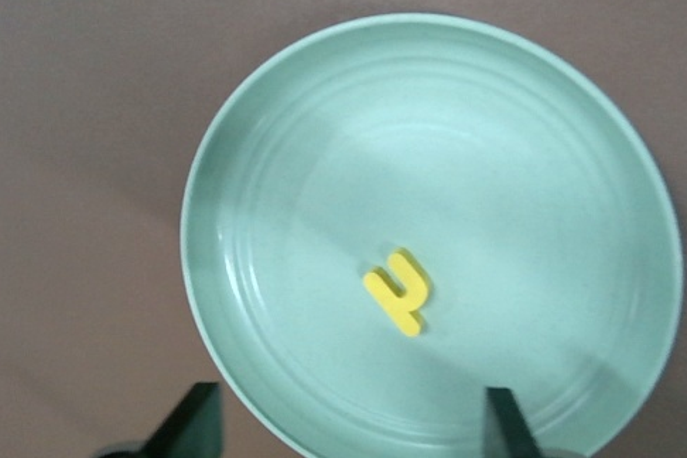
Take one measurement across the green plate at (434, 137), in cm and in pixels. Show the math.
Physical size ≈ 19.7 cm
Edges: (207, 344), (653, 161)
Apparent size = √((653 - 207)² + (344 - 161)²) = 482 px
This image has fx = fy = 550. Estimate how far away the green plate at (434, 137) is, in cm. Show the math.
Distance = focal length · physical size / apparent size = 550 · 19.7 / 482 = 22.5 cm
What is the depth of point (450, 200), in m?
0.227
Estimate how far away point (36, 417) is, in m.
0.328
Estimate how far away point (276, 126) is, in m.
0.232
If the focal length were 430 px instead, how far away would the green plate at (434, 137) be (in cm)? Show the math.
Distance = focal length · physical size / apparent size = 430 · 19.7 / 482 = 17.6 cm
